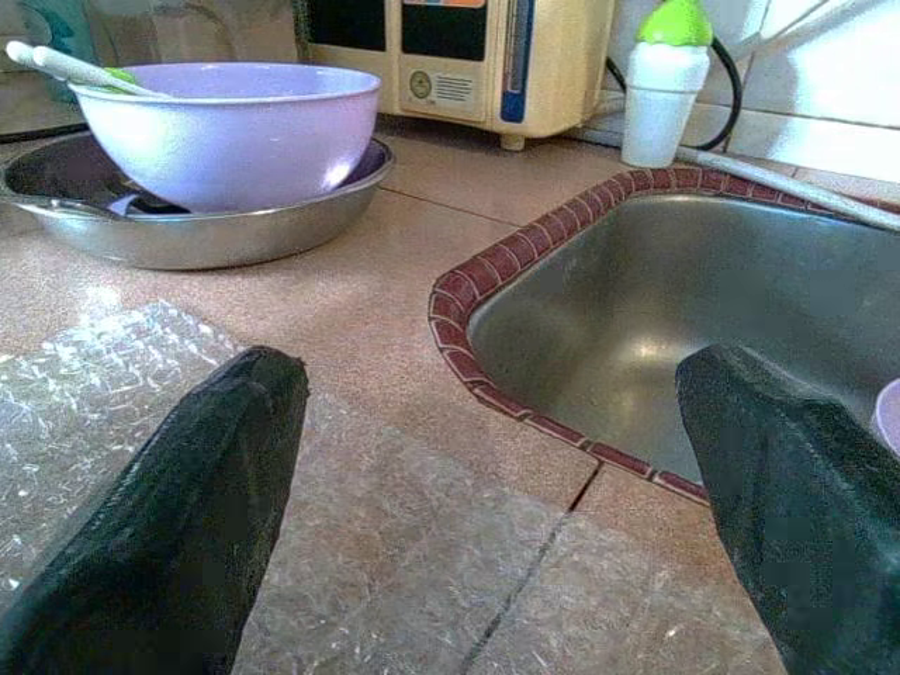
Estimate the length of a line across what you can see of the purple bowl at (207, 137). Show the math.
Physical size ≈ 12.3 cm
Endpoints: (97, 137), (369, 137)
Size in pixels = 369 - 97 = 272 px
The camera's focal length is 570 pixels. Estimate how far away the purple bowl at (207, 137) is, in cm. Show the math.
Depth = focal length × physical size / size in pixels = 570 × 12.3 / 272 = 25.8 cm
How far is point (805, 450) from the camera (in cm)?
6.7
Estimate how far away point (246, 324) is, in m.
0.215
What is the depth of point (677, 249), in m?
0.427
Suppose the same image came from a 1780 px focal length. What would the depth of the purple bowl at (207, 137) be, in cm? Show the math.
Depth = focal length × physical size / size in pixels = 1780 × 12.3 / 272 = 80.5 cm
